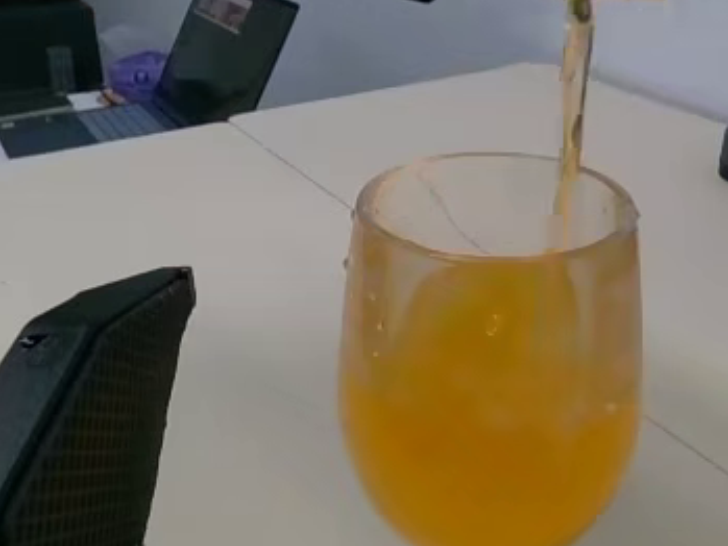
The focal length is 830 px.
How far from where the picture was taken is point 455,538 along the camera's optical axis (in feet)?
0.569

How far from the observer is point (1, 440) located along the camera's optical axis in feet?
0.209

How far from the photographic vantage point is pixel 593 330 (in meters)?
0.159

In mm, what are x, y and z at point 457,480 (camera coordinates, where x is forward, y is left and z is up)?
(166, -19, -41)

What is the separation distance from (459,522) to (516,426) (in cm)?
2.6

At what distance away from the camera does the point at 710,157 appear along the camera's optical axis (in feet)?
2.088

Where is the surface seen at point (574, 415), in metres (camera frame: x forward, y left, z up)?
(0.162, -0.041, -0.028)

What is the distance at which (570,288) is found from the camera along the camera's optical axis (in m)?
0.154

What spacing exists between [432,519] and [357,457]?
21mm

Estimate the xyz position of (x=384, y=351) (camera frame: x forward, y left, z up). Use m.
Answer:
(0.166, -0.004, -0.015)

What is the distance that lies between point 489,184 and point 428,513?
0.072 metres

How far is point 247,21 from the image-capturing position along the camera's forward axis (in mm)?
1057

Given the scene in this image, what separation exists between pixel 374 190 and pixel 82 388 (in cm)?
11.4

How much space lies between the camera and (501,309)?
15.3 cm

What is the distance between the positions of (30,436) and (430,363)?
0.103m

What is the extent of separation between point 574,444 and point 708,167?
51.5 cm

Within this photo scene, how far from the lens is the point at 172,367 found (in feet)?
0.312

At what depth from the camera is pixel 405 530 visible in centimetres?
18.1
